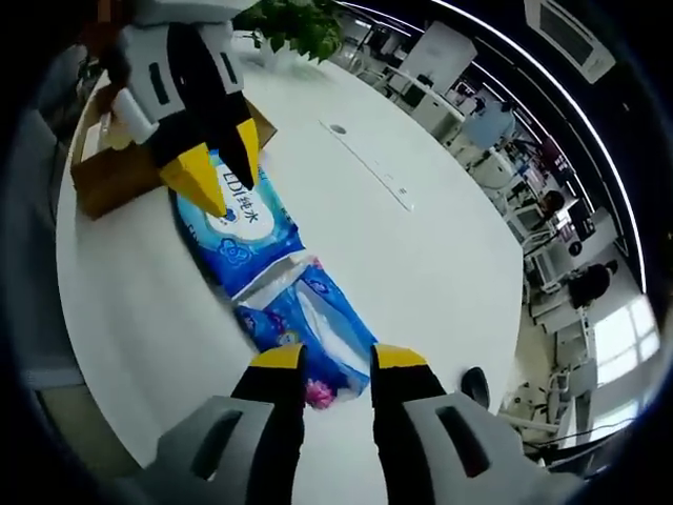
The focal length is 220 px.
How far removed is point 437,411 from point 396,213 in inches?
14.65

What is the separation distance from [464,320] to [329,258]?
27.1 cm

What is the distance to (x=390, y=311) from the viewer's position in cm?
28.3

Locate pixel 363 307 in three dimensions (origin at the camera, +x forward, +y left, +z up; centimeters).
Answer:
(26.9, -3.2, -7.4)

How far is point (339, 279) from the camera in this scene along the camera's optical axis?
0.274 metres

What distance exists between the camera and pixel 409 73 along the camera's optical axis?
12.318 ft

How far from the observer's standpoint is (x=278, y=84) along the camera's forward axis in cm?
50.3

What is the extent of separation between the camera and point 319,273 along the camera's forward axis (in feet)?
0.703

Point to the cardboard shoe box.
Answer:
(115, 174)

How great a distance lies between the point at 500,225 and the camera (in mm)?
681

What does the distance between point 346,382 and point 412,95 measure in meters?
4.720

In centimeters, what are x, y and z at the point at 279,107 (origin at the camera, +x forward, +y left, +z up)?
(42.8, 13.6, 32.7)

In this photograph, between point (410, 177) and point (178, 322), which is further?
point (410, 177)

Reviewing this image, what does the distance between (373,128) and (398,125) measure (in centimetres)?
18.7

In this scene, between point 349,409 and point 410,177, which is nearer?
point 349,409

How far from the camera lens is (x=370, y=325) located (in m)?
0.260

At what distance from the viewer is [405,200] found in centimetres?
43.2

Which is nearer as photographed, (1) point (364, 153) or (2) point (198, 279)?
(2) point (198, 279)
